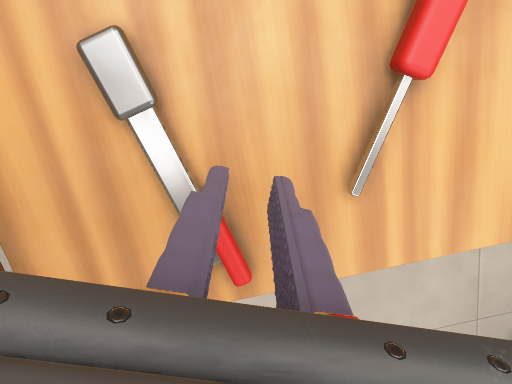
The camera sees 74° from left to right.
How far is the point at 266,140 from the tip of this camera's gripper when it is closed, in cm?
7.9

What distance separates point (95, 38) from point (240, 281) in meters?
0.214

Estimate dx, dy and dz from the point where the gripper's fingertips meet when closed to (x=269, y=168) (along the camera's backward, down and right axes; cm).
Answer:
(-7.4, -1.8, 1.6)

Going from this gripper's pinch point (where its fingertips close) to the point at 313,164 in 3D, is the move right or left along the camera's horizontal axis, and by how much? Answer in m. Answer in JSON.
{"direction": "right", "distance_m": 0.053}

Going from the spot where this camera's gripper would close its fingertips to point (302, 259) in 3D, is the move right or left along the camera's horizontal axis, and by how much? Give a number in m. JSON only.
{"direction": "right", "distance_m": 0.021}

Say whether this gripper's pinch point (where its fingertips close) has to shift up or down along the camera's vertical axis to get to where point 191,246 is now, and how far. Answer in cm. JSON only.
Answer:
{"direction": "down", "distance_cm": 2.0}

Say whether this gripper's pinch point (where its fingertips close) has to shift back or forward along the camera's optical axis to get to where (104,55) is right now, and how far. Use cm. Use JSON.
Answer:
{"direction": "forward", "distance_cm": 2.4}

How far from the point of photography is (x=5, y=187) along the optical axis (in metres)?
0.267

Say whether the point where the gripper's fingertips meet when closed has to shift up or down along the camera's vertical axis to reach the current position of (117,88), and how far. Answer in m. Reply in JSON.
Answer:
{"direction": "up", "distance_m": 0.072}

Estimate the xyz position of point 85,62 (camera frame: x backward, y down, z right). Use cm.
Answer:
(-23.4, -9.0, -11.8)

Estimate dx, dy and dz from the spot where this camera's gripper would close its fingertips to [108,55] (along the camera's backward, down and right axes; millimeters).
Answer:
(-24, -92, -97)

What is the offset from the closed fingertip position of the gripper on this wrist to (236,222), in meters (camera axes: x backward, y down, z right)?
(-0.086, 0.028, -0.012)

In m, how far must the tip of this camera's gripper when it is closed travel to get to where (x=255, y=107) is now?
0.087

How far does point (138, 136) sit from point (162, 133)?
0.059 ft

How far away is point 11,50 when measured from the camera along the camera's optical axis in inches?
9.38

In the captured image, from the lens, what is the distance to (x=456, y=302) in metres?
1.290

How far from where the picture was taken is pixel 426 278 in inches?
48.93

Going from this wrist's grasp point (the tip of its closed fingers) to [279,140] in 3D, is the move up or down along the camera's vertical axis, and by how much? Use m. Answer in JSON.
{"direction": "up", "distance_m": 0.040}

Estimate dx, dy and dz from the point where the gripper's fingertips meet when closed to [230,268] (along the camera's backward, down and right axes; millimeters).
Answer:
(-77, 66, -17)

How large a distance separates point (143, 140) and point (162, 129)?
0.017 metres
